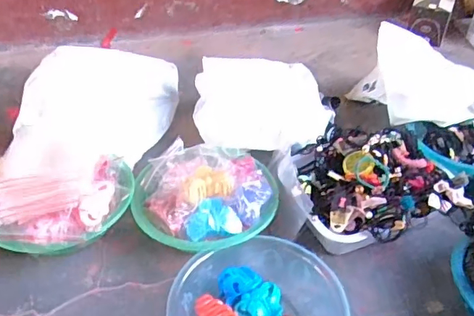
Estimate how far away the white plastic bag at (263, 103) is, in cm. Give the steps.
Edges: (195, 105), (332, 113)
Physical size: about 29.1 cm
Size in pixels = sqrt((332 - 195)^2 + (113 - 105)^2) = 137 px
Focal length: about 490 px
Depth = focal length * physical size / size in pixels = 490 * 29.1 / 137 = 104.1 cm
